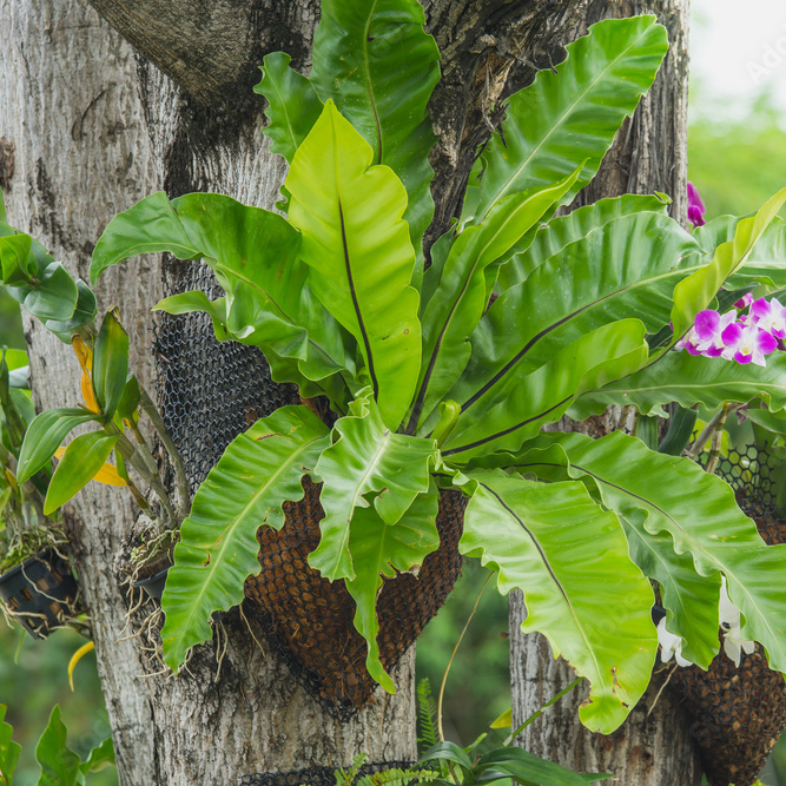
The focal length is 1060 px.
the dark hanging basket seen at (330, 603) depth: 1.205 m
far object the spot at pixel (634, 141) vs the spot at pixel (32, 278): the spot at pixel (634, 141)
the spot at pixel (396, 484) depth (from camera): 1.028 m
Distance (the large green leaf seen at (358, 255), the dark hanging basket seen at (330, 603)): 0.406 m
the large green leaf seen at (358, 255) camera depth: 1.074 m
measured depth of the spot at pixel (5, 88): 1.576 m
